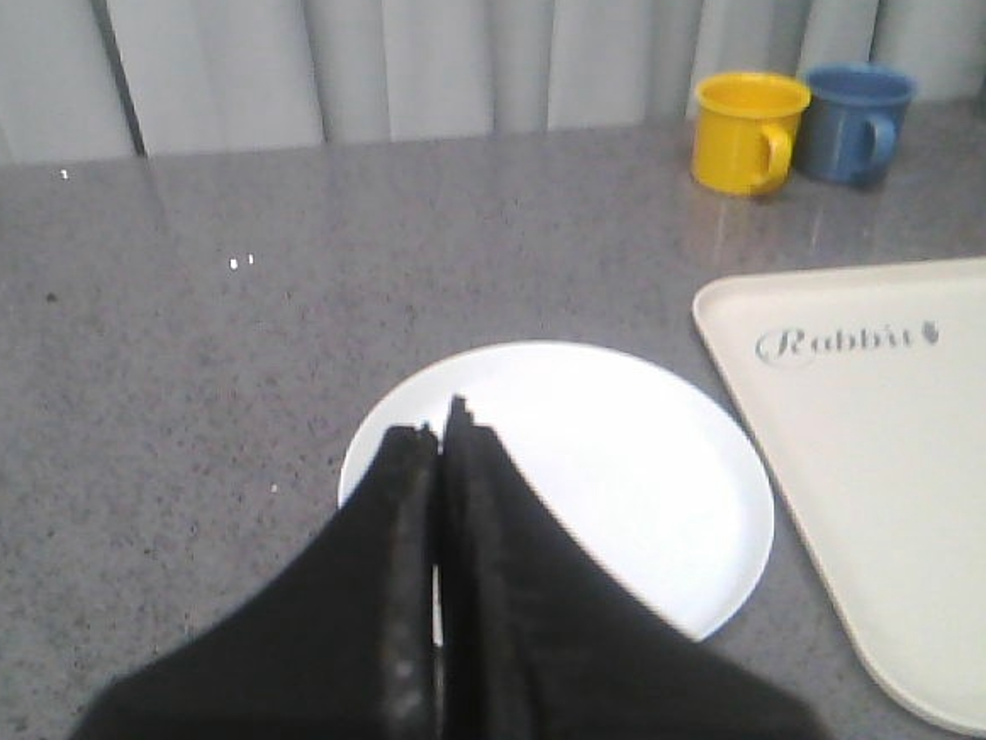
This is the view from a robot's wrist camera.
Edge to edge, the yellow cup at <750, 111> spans 6.6 cm.
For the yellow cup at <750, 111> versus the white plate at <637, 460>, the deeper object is the yellow cup.
